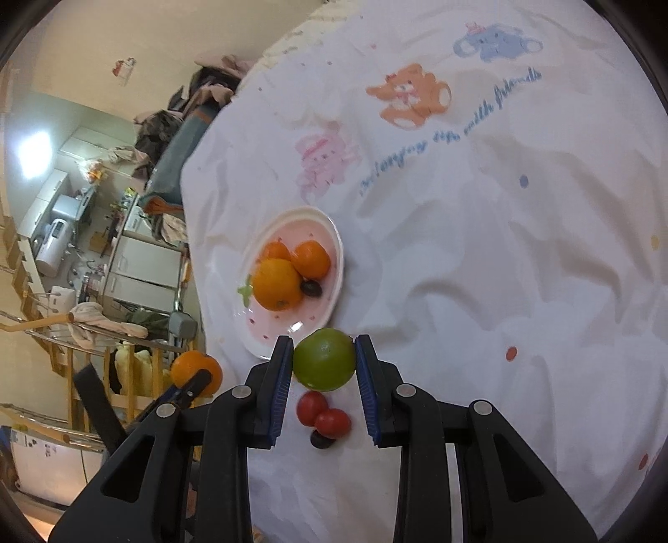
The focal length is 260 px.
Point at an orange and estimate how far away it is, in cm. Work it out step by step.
Location: (277, 281)
Edges: (274, 258), (278, 310)
Size in pixels = √((278 − 274)² + (310 − 258)²) = 52 px
Real size ≈ 5.9 cm
Depth = focal length × real size / size in pixels = 260 × 5.9 / 52 = 29.5 cm
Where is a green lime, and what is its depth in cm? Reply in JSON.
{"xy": [323, 359], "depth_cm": 11.2}
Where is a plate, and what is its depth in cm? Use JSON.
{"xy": [258, 325], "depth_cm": 34.1}
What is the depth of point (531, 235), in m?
0.144
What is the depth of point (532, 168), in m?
0.139
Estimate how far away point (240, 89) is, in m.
0.722
